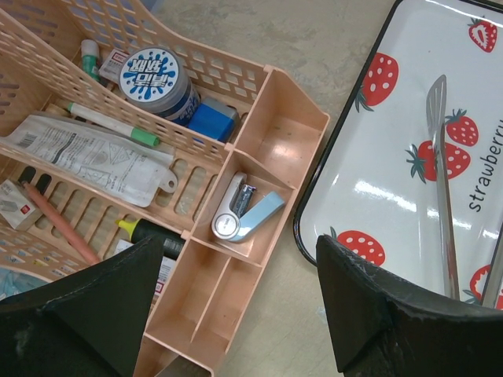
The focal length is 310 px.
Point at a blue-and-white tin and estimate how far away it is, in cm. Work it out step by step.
Location: (154, 82)
Endpoints: (125, 61), (198, 105)
Size in the image = sqrt((198 - 125)^2 + (105 - 61)^2) = 85 px
Physical size: about 8.3 cm
Distance from the camera = focal length * physical size / size in the image = 310 * 8.3 / 85 = 30.3 cm
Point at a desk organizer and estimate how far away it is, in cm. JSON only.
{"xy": [273, 148], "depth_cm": 34.3}
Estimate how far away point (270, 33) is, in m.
0.379
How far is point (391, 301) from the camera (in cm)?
7.1
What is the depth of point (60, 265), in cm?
28.8
